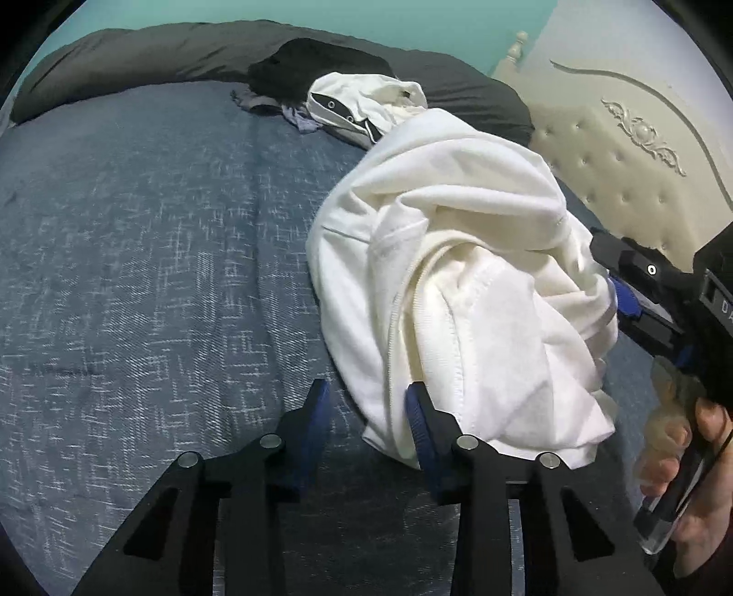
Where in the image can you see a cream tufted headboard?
[619, 151]

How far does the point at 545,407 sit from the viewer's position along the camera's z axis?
101 mm

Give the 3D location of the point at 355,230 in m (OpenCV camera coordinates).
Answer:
(-0.006, -0.038, 0.127)

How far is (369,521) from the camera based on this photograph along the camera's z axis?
0.116 m

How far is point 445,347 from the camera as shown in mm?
106

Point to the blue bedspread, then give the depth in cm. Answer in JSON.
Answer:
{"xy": [138, 275], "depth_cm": 13.3}

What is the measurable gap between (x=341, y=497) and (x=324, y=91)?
0.493 meters

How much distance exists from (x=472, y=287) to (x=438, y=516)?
0.127 m

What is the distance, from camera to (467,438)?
7.4cm

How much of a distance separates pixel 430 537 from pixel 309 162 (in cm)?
35.1

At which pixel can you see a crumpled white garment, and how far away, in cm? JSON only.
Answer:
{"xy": [458, 284], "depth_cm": 11.6}

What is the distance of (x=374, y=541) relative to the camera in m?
0.109

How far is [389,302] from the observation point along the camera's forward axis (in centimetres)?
11.8

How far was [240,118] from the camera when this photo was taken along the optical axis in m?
0.315

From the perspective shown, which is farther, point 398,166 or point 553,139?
point 553,139

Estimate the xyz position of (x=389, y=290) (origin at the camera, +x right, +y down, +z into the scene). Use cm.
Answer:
(0.9, -0.9, 11.7)

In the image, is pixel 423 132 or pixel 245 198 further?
pixel 245 198

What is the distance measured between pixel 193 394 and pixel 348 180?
0.131 m

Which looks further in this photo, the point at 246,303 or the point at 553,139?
the point at 553,139

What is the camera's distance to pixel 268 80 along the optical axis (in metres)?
0.337
